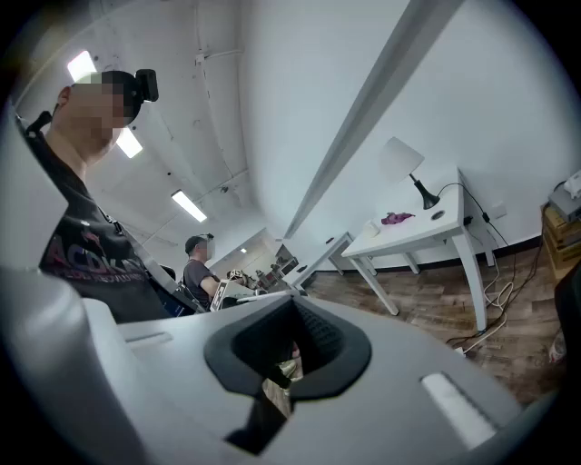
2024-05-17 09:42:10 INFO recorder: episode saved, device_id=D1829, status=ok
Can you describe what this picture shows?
It is a tilted wide-angle view from a gripper camera of a white-walled room with a wooden-looking floor, white tables, a table lamp, and people in dark shirts on the left.
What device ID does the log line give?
D1829
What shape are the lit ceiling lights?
They are long rectangles.
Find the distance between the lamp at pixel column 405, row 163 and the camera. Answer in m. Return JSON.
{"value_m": 0.45}
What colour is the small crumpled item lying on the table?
It is a pinkish purple.
